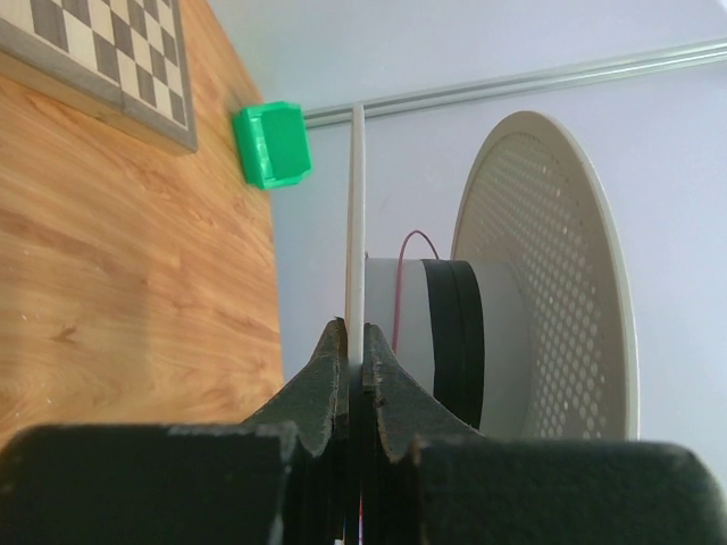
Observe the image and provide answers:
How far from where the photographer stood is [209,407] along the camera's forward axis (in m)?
0.519

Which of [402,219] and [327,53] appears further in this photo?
[402,219]

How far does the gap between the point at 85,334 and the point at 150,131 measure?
193 mm

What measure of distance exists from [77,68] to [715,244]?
3.097 feet

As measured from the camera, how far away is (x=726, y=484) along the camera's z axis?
0.758m

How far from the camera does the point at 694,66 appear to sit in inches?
35.50

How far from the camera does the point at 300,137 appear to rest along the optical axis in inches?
33.27

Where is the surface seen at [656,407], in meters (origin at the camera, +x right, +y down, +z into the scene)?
(0.477, 0.220, 0.796)

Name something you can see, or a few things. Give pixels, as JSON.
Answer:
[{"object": "thin red cable", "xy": [399, 286]}, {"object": "black cable winding", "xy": [454, 329]}]

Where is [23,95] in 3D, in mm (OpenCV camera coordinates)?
(-219, -113, 312)

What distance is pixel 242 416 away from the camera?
0.603 m

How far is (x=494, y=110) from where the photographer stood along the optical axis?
3.134 feet

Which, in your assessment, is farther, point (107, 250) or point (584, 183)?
point (107, 250)

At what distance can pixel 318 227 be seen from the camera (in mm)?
931

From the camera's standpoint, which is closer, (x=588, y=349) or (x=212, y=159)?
(x=588, y=349)

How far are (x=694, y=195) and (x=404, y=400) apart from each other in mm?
969

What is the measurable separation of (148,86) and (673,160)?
86.5 cm

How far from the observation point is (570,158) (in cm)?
17.7
